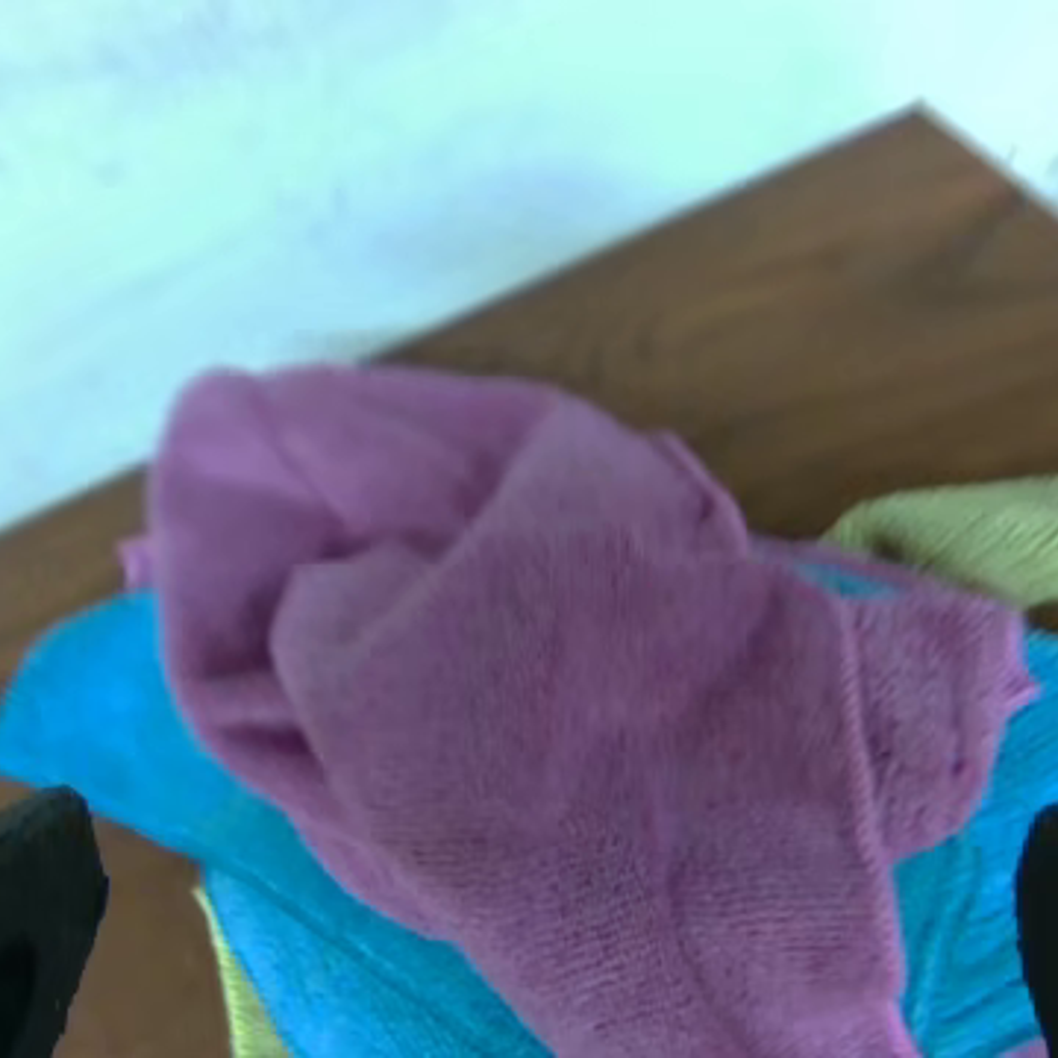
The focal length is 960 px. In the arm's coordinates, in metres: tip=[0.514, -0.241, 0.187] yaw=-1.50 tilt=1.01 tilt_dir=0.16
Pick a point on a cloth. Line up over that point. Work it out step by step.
Cloth: pixel (1038, 542)
Spot straight below the gripper: (628, 1007)
Offset right in the picture ≈ 0.115 m
Offset up in the picture ≈ 0.118 m
Picture right, in the arm's axes = (cos(yaw), sin(yaw)) = (cos(-1.50), sin(-1.50)) = (0.071, -0.997)
Picture up, in the arm's axes = (-sin(yaw), cos(yaw)) = (0.997, 0.071)
Move = offset right × picture right + offset up × picture up = 0.115 × (0.071, -0.997) + 0.118 × (0.997, 0.071) = (0.126, -0.106) m
Goal = tip + move = (0.514, -0.241) + (0.126, -0.106) = (0.640, -0.347) m
Distance to move = √(0.126² + (-0.106)²) = 0.165 m
Already lined up (within 0.02 m)? 0.165 ≥ 0.02, so no
